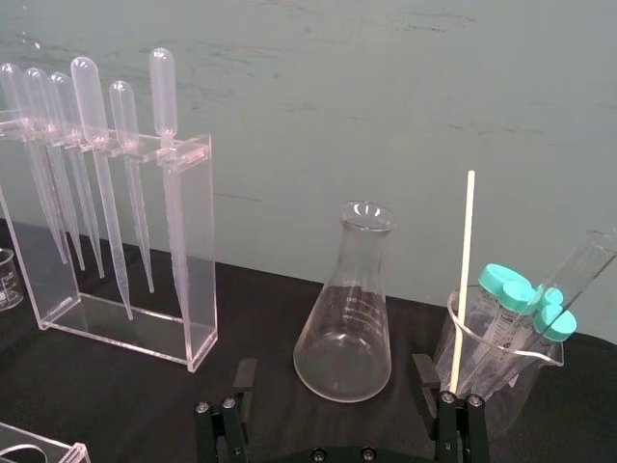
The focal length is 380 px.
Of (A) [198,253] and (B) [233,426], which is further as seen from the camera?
(A) [198,253]

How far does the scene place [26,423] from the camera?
0.264 meters

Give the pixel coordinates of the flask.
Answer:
(346, 317)

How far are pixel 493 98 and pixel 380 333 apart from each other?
42.9 centimetres

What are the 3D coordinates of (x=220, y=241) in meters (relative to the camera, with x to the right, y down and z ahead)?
(-0.188, 0.008, 0.778)

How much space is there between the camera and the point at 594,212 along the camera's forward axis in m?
0.582

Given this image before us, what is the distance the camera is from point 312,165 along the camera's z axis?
659 mm

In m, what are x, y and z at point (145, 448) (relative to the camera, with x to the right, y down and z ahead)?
(-0.114, 0.144, 0.257)

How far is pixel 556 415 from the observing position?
1.019ft

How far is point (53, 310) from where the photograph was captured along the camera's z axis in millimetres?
348

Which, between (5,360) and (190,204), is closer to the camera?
(190,204)

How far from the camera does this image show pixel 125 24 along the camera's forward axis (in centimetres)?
62.6

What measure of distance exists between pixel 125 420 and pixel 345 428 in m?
0.161

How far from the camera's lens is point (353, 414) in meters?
0.295

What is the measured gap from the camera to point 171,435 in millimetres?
267

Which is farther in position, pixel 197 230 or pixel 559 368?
pixel 559 368

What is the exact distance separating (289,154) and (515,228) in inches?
15.63

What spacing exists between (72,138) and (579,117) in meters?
0.618
